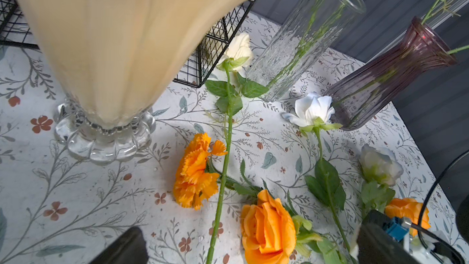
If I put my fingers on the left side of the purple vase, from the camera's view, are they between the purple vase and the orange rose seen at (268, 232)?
yes
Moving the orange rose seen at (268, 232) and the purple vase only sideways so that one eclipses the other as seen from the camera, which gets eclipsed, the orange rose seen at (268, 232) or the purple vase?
the purple vase
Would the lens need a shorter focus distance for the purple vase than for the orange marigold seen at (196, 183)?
no
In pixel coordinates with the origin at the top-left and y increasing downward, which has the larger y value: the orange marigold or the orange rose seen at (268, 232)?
the orange rose
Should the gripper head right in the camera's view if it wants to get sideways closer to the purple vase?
yes
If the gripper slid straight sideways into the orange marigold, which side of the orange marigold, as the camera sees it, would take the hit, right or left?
right
